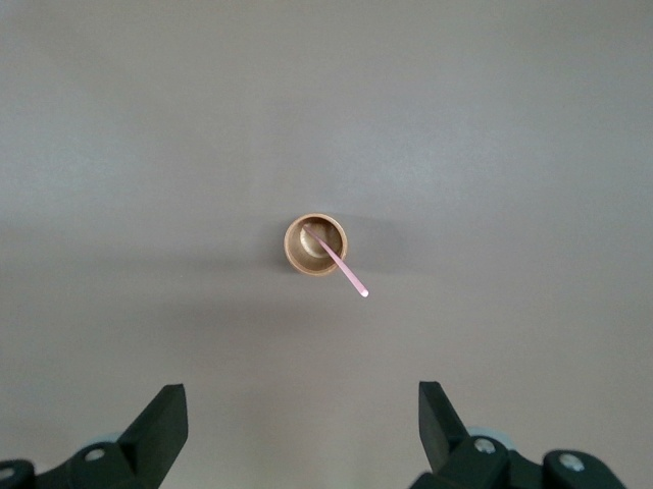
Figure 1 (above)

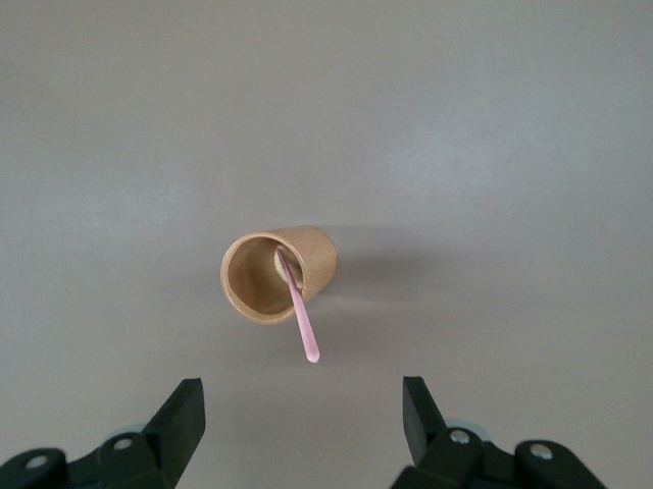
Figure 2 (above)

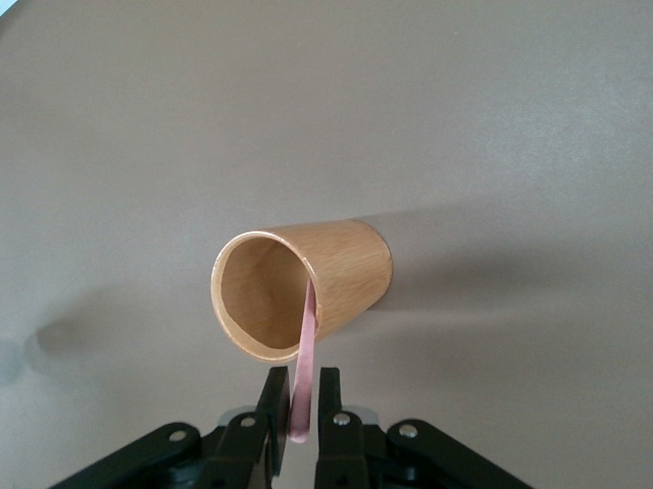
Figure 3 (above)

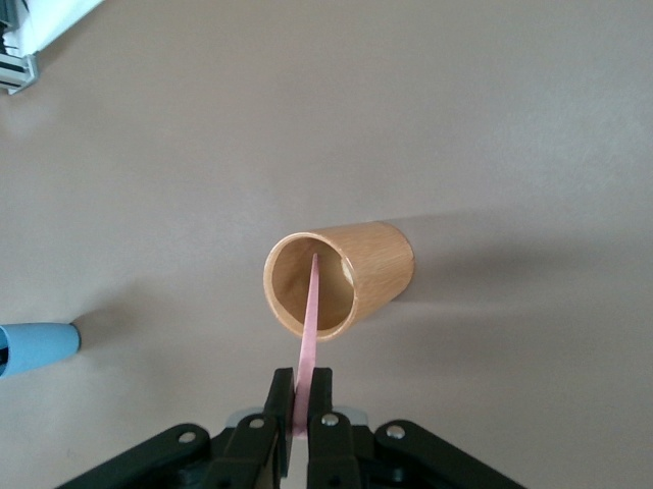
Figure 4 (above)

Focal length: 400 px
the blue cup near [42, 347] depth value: 61 centimeters
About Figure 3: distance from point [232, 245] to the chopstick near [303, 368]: 10 centimeters
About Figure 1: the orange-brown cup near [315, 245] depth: 62 centimeters
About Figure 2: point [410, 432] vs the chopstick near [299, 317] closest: point [410, 432]
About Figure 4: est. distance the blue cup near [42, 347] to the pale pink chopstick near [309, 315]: 59 centimeters
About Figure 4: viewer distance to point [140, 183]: 55 centimeters
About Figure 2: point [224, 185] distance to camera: 48 centimeters
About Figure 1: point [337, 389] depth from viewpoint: 66 centimeters
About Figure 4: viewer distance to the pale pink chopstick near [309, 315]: 22 centimeters
